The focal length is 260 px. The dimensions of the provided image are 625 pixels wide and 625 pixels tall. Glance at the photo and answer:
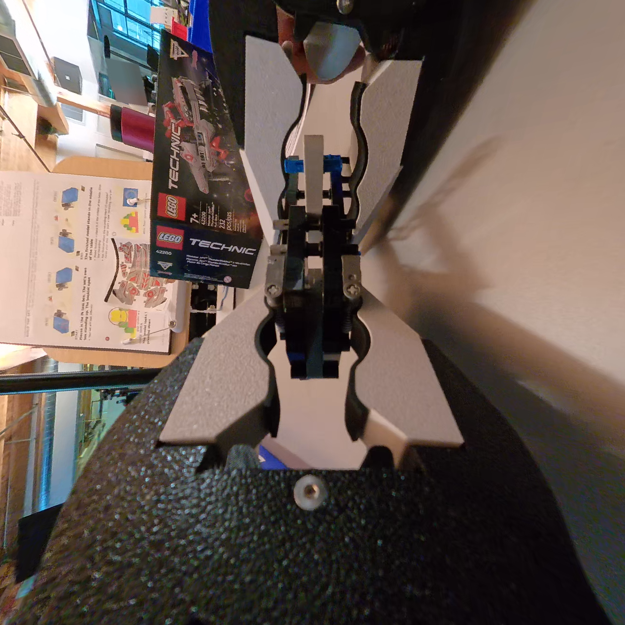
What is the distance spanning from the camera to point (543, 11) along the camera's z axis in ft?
0.333

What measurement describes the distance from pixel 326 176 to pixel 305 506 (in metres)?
0.234

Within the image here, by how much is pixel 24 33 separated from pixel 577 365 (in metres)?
6.606

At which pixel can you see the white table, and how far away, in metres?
[507,169], 0.110 metres

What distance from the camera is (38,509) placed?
4811 mm

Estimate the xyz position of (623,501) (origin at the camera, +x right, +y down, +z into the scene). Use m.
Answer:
(0.093, 0.056, 0.079)

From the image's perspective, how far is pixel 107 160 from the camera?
0.434m

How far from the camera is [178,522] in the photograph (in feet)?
0.151

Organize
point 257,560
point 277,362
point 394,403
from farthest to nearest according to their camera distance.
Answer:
point 277,362, point 394,403, point 257,560

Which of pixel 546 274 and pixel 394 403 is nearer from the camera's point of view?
pixel 394 403

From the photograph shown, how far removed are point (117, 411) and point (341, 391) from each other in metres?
5.617

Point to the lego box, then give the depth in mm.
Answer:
(202, 175), 346 mm

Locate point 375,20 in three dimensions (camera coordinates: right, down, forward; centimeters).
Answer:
(2.4, -11.2, 10.1)

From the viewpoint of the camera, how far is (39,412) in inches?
195.61

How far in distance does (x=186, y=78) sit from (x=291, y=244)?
0.398 metres

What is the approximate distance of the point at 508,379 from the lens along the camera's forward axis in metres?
0.106

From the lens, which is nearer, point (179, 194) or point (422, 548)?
point (422, 548)

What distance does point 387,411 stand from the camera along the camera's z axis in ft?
0.227

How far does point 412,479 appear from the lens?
0.171ft
